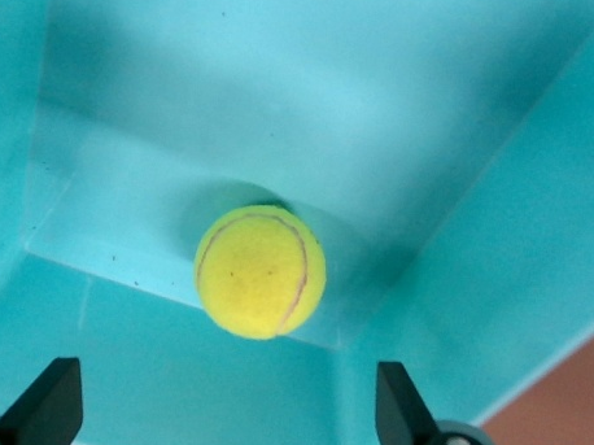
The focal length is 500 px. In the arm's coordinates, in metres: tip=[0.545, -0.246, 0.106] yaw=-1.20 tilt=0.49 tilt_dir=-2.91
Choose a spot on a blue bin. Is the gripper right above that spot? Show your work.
Blue bin: at (100, 64)
Spot straight below the gripper: (252, 233)
Offset right in the picture ≈ -0.070 m
Offset up in the picture ≈ 0.063 m
Picture right, in the arm's axes = (cos(yaw), sin(yaw)) = (cos(-1.20), sin(-1.20)) = (0.362, -0.932)
Picture up, in the arm's axes = (-sin(yaw), cos(yaw)) = (0.932, 0.362)
Move = offset right × picture right + offset up × picture up = -0.070 × (0.362, -0.932) + 0.063 × (0.932, 0.362) = (0.033, 0.088) m
New position = tip + move = (0.545, -0.246) + (0.033, 0.088) = (0.578, -0.158) m
Length of the move = √(0.033² + 0.088²) = 0.094 m
Lined up (within 0.02 m)? 0.094 ≥ 0.02, so no
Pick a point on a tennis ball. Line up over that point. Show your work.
Tennis ball: at (258, 265)
Spot straight below the gripper: (252, 233)
Offset right in the picture ≈ 0.003 m
Offset up in the picture ≈ -0.008 m
Picture right, in the arm's axes = (cos(yaw), sin(yaw)) = (cos(-1.20), sin(-1.20)) = (0.362, -0.932)
Picture up, in the arm's axes = (-sin(yaw), cos(yaw)) = (0.932, 0.362)
Move = offset right × picture right + offset up × picture up = 0.003 × (0.362, -0.932) + (-0.008) × (0.932, 0.362) = (-0.006, -0.006) m
New position = tip + move = (0.545, -0.246) + (-0.006, -0.006) = (0.539, -0.252) m
Length of the move = √((-0.006)² + (-0.006)²) = 0.008 m
Lined up before the move (within 0.02 m)? 0.008 < 0.02, so yes
